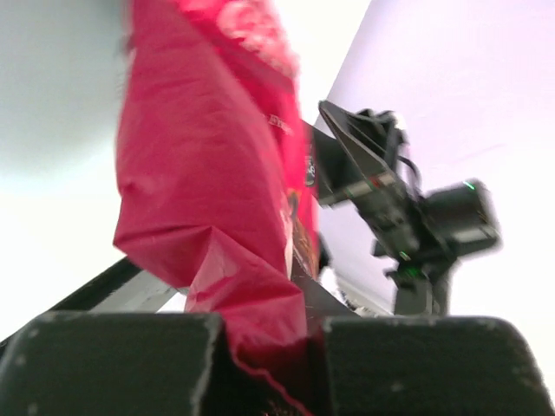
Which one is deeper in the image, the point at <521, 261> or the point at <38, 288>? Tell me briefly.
Looks like the point at <521, 261>.

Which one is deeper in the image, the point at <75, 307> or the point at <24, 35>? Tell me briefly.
Looks like the point at <75, 307>.

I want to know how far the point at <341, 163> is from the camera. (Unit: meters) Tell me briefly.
Around 0.34 m.

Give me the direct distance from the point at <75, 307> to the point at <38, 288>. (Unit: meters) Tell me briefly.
approx 0.06 m

